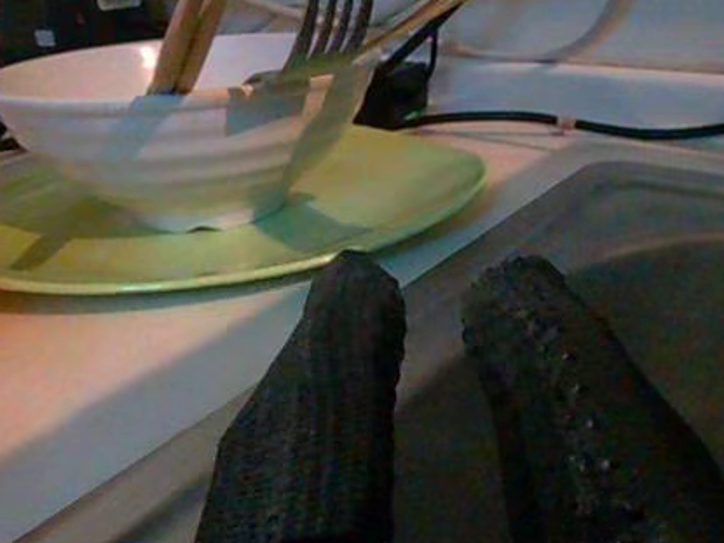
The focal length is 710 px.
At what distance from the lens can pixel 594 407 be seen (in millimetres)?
66

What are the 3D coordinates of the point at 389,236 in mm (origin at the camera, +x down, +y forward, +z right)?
(-13, 267, 11)

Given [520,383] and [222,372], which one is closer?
[520,383]

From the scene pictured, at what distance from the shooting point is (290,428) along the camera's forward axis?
67mm

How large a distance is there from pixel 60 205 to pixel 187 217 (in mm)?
80

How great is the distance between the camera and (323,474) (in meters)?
0.063

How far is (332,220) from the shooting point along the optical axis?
0.293m

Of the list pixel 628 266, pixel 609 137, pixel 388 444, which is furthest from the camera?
pixel 609 137

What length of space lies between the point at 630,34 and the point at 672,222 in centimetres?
14.4

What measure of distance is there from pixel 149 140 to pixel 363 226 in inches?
3.63

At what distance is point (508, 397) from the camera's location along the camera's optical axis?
77 millimetres

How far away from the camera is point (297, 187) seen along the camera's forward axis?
0.322 m

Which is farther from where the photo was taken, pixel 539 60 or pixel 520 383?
pixel 539 60

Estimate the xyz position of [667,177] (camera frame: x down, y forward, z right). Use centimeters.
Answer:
(-4.4, 32.2, 14.4)

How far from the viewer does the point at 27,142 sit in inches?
10.14

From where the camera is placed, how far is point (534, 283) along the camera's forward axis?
87 mm

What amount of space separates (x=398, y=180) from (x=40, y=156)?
0.147m

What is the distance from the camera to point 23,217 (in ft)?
1.005

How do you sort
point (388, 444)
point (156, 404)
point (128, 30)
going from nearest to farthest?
point (388, 444), point (156, 404), point (128, 30)

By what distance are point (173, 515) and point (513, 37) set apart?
1.158 feet

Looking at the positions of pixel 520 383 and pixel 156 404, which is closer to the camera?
pixel 520 383

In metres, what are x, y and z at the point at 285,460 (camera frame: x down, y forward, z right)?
(0.017, 0.065, -0.007)

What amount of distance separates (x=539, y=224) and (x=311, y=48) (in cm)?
13.0
